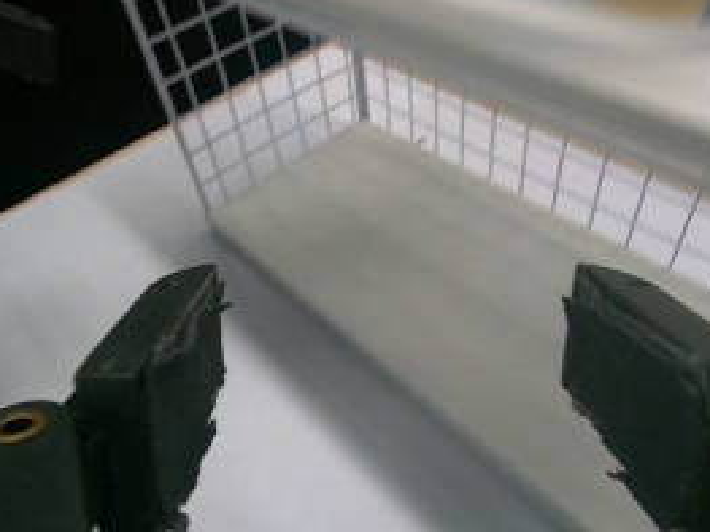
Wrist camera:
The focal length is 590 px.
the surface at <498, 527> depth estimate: 10.3 in
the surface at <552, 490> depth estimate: 10.0 in
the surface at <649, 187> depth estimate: 15.5 in
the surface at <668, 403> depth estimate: 3.0 in
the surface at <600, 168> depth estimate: 16.2 in
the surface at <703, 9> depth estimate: 5.0 in
